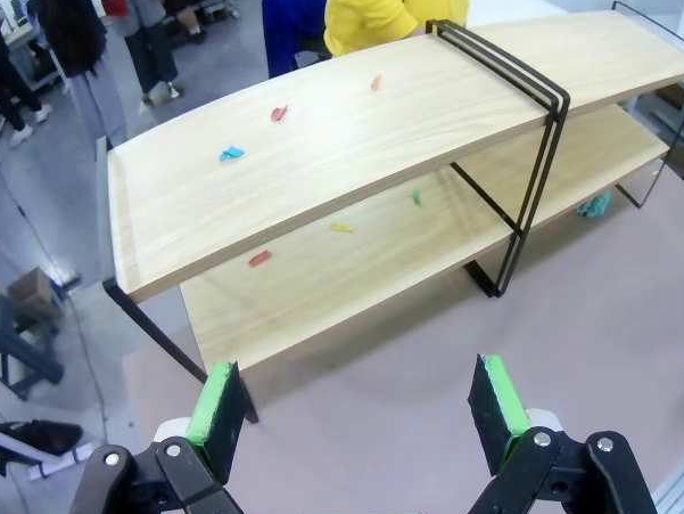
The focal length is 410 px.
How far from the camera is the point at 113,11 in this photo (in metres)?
2.053

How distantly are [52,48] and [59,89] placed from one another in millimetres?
2462

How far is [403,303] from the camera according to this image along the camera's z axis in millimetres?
625

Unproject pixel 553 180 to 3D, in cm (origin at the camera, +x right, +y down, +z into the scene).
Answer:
(30.1, -10.9, 52.9)

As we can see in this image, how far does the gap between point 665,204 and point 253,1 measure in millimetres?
4749

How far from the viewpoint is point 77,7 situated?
5.179 ft

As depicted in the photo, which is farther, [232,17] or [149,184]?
[232,17]

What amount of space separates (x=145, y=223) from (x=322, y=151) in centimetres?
15.4

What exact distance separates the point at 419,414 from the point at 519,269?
290 millimetres

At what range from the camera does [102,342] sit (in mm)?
1628

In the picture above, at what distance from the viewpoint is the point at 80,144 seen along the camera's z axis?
2.721 meters

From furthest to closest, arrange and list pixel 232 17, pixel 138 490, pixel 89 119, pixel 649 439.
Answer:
1. pixel 232 17
2. pixel 89 119
3. pixel 649 439
4. pixel 138 490

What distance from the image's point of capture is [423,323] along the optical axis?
0.601 metres

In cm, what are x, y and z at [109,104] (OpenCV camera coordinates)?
(-148.0, -96.9, 221.8)

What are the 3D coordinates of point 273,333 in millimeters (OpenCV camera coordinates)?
(-74, 83, 440)

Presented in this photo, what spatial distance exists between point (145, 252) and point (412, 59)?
1.077 ft

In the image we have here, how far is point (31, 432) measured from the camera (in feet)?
3.756

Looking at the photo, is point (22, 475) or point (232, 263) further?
point (22, 475)

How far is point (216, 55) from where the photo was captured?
3239 mm

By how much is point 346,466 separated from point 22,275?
6.821 ft

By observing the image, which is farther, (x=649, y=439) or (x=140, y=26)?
(x=140, y=26)

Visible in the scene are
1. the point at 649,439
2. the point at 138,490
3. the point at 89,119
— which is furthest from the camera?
the point at 89,119

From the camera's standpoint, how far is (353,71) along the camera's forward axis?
1.313 ft
